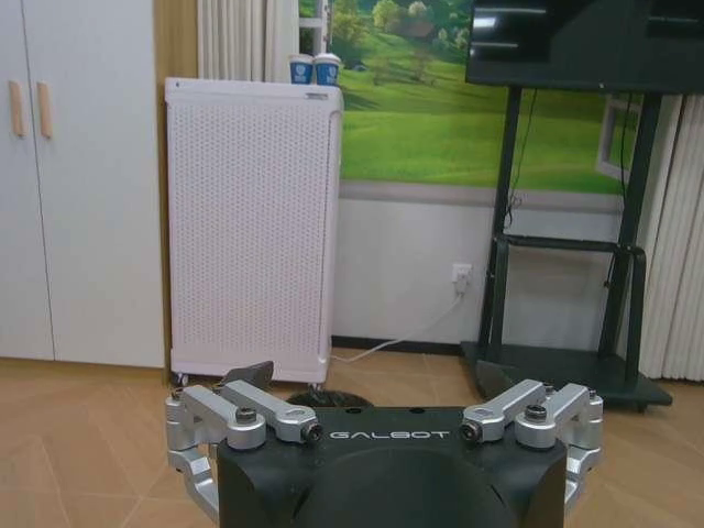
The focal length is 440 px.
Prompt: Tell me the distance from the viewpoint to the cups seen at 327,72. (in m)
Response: 1.45 meters

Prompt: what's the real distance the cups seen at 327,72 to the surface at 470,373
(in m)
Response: 1.32 meters

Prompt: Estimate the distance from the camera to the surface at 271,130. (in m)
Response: 1.39 meters

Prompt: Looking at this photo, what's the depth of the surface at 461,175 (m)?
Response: 1.87 meters

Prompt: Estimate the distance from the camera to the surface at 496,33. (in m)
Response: 1.52 meters

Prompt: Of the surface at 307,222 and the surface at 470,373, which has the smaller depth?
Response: The surface at 307,222

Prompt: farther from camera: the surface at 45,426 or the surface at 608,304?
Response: The surface at 608,304

